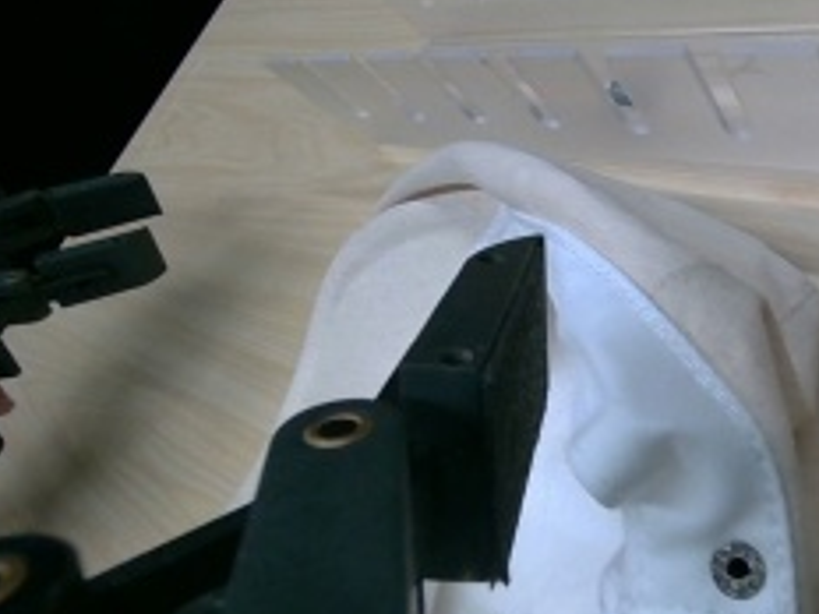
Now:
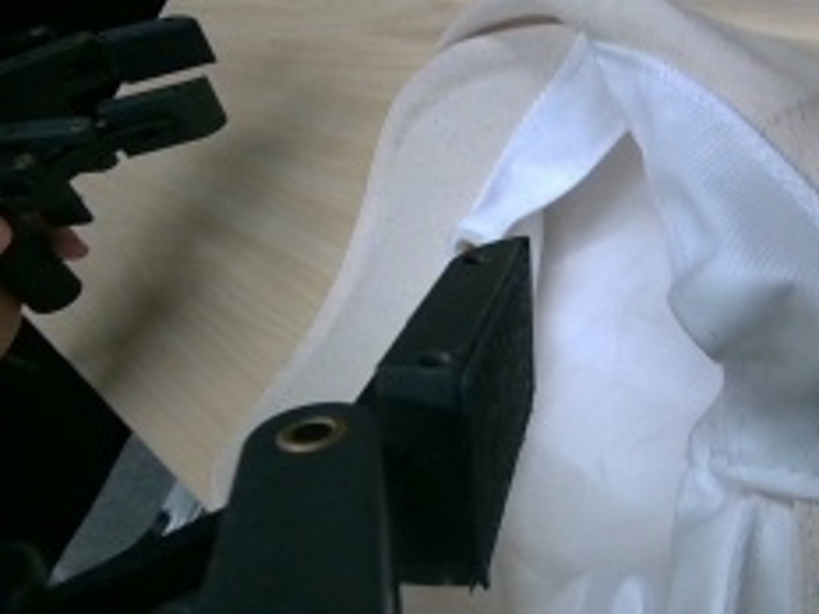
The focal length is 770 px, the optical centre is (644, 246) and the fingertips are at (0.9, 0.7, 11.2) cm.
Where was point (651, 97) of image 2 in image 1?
[559, 263]
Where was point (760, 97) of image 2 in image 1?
[649, 264]
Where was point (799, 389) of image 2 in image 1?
[689, 531]
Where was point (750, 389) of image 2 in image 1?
[647, 533]
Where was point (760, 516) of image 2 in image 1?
out of view
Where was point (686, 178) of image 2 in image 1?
[586, 338]
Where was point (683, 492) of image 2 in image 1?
out of view
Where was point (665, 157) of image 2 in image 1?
[570, 318]
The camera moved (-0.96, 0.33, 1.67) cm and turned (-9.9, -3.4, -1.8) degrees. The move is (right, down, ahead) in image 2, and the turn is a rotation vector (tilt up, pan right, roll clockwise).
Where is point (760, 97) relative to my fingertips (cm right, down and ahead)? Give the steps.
Same point in image 1: (649, 264)
Lens distortion: small
With the camera's turn undone = (649, 264) rotated by (9.9, 3.4, 1.8) degrees = (697, 131)
Disparity in x = 697 - 760 = -63 px
Pixels from centre = 697 - 644 = 53 px
Depth = (focal length * move right - pixels from centre * move ahead) / disparity = (770 * (-0.96) - 53 * 1.67) / (-63) = (-739.2 - 88.51) / (-63) = -827.71 / (-63) = 13.1 cm
Right of the camera = (x - centre x) * depth / focal length = (760 - 644) * 13.1 / 770 = 2.0 cm
Down from the camera = (y - centre y) * depth / focal length = (97 - 246) * 13.1 / 770 = -2.5 cm
From the fingertips = (right, down, depth) - fingertips = (2.0, -2.5, 13.1) - (0.9, 0.7, 11.2) = (1.1, -3.2, 1.9) cm
Between the fingers? no
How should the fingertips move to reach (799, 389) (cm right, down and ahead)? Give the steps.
Same point in image 1: (689, 531)
Lens distortion: small
With the camera's turn undone = (689, 531) rotated by (9.9, 3.4, 1.8) degrees = (725, 390)
Disparity in x = 725 - 799 = -74 px
Pixels from centre = 725 - 644 = 81 px
Depth = (focal length * move right - pixels from centre * move ahead) / disparity = (770 * (-0.96) - 81 * 1.67) / (-74) = (-739.2 - 135.27) / (-74) = -874.47 / (-74) = 11.8 cm
Right of the camera = (x - centre x) * depth / focal length = (799 - 644) * 11.8 / 770 = 2.4 cm
Down from the camera = (y - centre y) * depth / focal length = (389 - 246) * 11.8 / 770 = 2.2 cm
From the fingertips = (right, down, depth) - fingertips = (2.4, 2.2, 11.8) - (0.9, 0.7, 11.2) = (1.5, 1.5, 0.6) cm
Between the fingers? maybe
